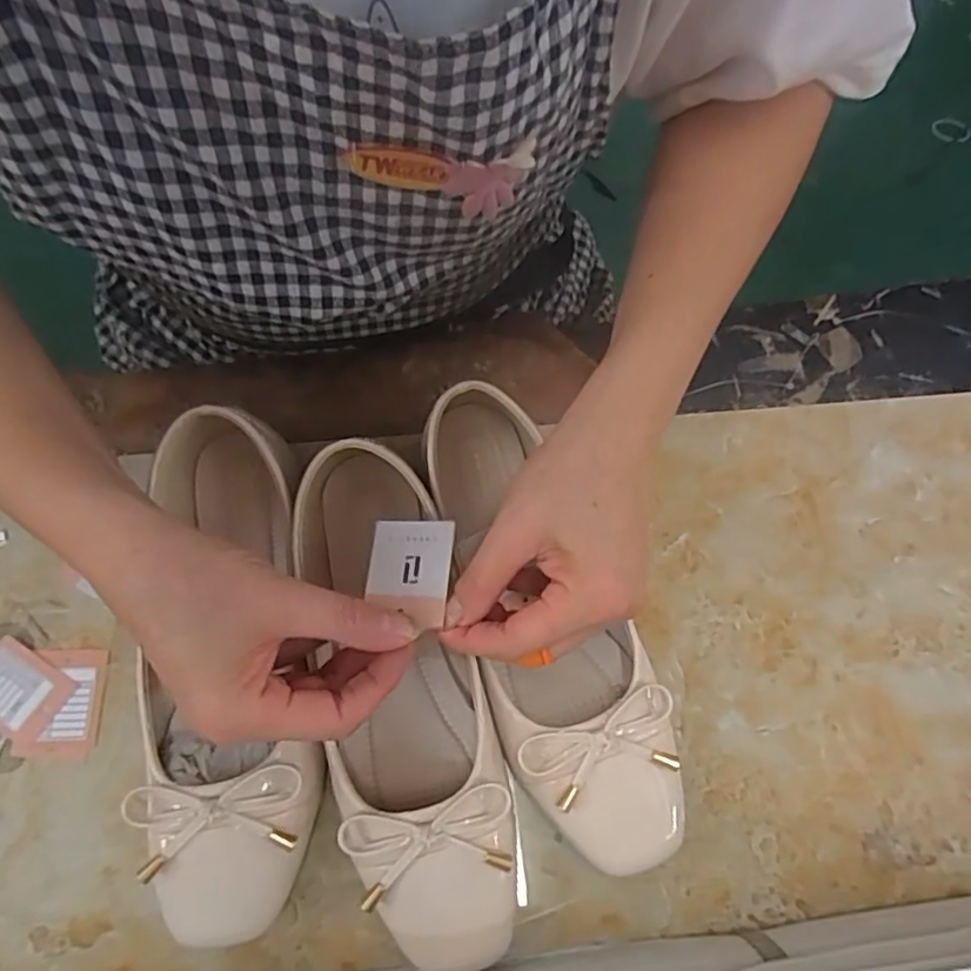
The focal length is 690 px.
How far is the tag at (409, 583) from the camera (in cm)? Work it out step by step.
Opposite edges: (418, 520), (418, 632)
Physical size parallel to the image plane ≈ 5.0 cm
Size in pixels = 632 - 520 = 112 px
Distance from the camera = focal length · physical size / size in pixels = 690 · 5.0 / 112 = 30.8 cm
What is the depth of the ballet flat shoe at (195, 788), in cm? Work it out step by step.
Opposite edges: (256, 417), (211, 948)
Physical size parallel to the image plane ≈ 25.9 cm
Size in pixels = √((256 - 211)² + (948 - 417)²) = 533 px
Distance from the camera = focal length · physical size / size in pixels = 690 · 25.9 / 533 = 33.5 cm
